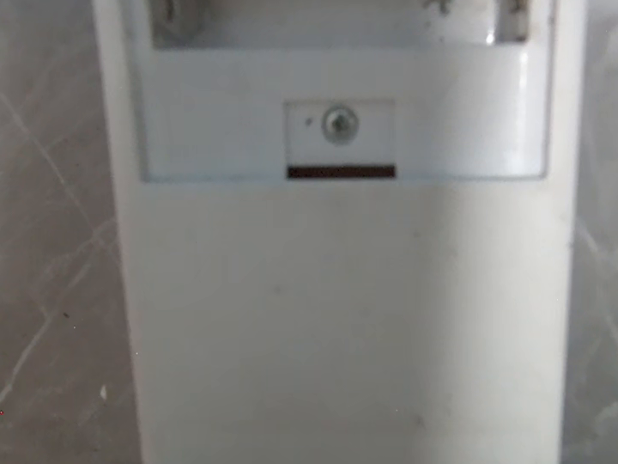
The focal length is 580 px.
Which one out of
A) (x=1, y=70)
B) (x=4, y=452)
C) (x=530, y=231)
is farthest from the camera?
(x=4, y=452)

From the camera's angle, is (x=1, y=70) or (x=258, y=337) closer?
(x=258, y=337)

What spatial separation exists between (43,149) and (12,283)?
0.116 feet

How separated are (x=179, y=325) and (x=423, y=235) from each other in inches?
1.33

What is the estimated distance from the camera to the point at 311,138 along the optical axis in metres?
0.07

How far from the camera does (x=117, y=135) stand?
0.07 metres

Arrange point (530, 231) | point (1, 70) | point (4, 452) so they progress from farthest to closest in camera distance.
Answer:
point (4, 452) > point (1, 70) > point (530, 231)

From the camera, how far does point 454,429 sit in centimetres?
7.6

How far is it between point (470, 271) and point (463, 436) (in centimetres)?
2.1

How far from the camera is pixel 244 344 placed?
0.254 feet

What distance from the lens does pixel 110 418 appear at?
142 mm

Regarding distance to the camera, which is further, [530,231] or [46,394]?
[46,394]

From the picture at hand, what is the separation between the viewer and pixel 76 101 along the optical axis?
0.426 ft

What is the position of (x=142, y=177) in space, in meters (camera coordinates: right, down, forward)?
(-0.021, -0.007, 0.075)

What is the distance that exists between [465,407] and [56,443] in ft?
0.39

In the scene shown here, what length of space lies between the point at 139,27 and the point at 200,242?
2.6 centimetres

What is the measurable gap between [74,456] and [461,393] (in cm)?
11.4

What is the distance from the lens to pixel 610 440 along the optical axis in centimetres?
8.8

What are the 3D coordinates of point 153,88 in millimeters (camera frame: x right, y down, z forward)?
(-19, -17, 73)

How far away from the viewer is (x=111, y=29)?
7.2 centimetres

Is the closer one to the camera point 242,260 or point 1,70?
point 242,260

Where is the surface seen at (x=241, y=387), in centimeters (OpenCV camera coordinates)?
(-0.9, 1.9, 7.9)

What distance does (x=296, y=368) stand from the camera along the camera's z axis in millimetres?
77
